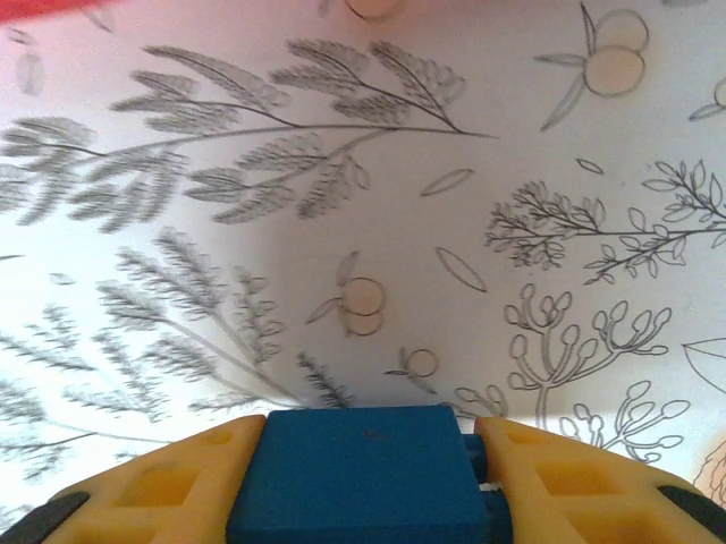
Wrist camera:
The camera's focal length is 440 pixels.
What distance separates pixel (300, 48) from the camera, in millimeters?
86 mm
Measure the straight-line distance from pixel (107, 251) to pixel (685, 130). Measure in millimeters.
123 mm
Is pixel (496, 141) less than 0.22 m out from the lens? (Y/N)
Y
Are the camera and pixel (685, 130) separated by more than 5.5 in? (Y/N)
N
